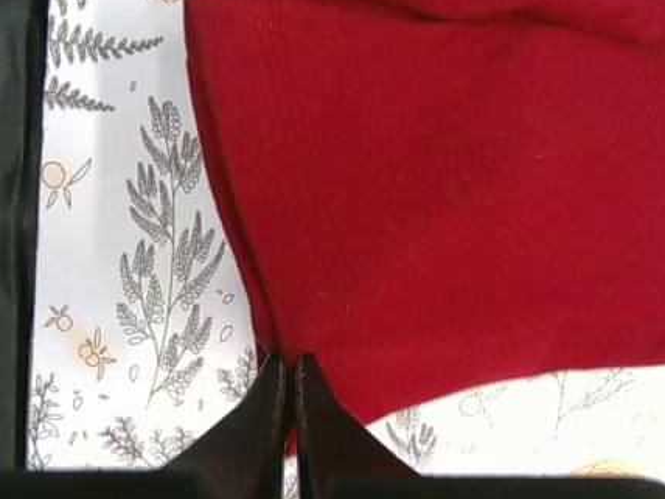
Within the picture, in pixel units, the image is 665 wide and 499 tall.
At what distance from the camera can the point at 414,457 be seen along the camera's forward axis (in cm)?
24.2

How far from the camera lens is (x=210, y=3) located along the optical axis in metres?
0.181

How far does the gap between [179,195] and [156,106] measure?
0.031 metres

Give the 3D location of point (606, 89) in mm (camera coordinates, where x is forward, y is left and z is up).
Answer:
(222, -96, 56)

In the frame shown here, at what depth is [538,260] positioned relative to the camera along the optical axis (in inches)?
8.60

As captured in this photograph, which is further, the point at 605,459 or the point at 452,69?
the point at 605,459

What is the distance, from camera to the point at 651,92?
0.226 meters

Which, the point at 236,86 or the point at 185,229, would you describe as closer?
the point at 236,86

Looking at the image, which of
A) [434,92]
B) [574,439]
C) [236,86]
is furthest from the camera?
[574,439]

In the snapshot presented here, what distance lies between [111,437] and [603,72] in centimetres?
22.1

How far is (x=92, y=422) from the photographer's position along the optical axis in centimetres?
21.8

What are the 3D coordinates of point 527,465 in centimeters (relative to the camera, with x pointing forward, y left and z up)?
(25.1, -8.0, -8.9)

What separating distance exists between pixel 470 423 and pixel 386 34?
0.150m

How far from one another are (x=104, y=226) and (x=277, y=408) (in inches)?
5.18

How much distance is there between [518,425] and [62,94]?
0.211 m

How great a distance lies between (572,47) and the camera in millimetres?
219

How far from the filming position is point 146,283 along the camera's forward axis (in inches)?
8.46

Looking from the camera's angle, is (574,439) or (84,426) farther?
(574,439)

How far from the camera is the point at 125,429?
22.1cm

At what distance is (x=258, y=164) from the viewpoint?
19.1cm

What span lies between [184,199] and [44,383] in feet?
0.277

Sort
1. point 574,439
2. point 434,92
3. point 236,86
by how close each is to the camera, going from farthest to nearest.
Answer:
point 574,439, point 434,92, point 236,86

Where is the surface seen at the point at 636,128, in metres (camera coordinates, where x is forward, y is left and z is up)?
(0.225, -0.108, 0.043)
